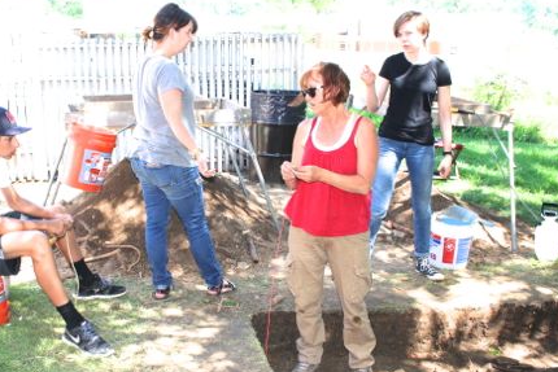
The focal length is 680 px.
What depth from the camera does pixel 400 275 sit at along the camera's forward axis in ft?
18.9

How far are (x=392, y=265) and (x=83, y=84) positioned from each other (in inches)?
221

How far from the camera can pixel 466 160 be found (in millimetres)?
10656

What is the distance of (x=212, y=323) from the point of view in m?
4.65

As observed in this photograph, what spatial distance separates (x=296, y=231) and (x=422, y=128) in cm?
173

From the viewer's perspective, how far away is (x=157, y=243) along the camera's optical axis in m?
4.82

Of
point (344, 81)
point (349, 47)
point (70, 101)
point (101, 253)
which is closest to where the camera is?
point (344, 81)

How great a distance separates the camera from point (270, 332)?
4895mm

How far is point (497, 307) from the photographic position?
204 inches

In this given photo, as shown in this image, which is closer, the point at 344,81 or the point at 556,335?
the point at 344,81

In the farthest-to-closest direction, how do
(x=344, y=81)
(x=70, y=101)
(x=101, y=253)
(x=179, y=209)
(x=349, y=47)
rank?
(x=349, y=47) > (x=70, y=101) > (x=101, y=253) > (x=179, y=209) > (x=344, y=81)

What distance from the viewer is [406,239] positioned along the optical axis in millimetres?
6801

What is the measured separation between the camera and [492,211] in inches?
301

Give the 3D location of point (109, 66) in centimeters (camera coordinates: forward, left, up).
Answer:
(968, 242, 170)

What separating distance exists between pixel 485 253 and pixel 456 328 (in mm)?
1510

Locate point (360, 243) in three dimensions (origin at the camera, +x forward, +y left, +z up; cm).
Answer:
(394, -47, -33)

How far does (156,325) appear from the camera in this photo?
457cm

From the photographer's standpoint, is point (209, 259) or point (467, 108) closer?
point (209, 259)

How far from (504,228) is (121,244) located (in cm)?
385

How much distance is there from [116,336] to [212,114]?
2.27 meters

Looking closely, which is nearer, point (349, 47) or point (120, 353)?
point (120, 353)

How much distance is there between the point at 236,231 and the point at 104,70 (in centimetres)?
457

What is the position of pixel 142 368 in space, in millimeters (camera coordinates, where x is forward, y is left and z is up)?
(3946, 808, -1081)
